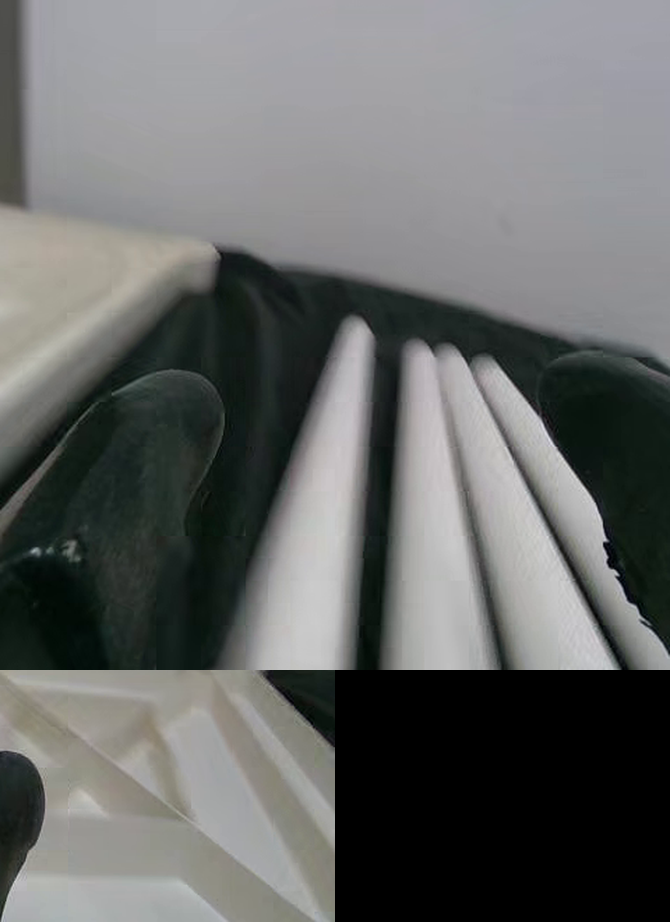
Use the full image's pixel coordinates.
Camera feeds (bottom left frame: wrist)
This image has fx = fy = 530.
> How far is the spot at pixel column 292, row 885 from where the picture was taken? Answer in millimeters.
The camera is separated from the spot at pixel column 292, row 885 by 249 mm.
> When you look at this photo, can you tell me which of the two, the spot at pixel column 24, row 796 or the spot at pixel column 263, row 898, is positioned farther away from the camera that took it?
Between the spot at pixel column 263, row 898 and the spot at pixel column 24, row 796, the one that lies farther from the camera is the spot at pixel column 263, row 898.
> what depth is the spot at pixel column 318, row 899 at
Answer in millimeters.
In this image, the depth of the spot at pixel column 318, row 899 is roughly 241 mm.
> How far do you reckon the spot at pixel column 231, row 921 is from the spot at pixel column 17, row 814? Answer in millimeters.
The spot at pixel column 231, row 921 and the spot at pixel column 17, row 814 are 156 mm apart.
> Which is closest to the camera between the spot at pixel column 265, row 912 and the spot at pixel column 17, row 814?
When the spot at pixel column 265, row 912 and the spot at pixel column 17, row 814 are compared by distance to the camera, the closer is the spot at pixel column 17, row 814.
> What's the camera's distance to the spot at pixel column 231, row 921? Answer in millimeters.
The camera is separated from the spot at pixel column 231, row 921 by 227 mm.
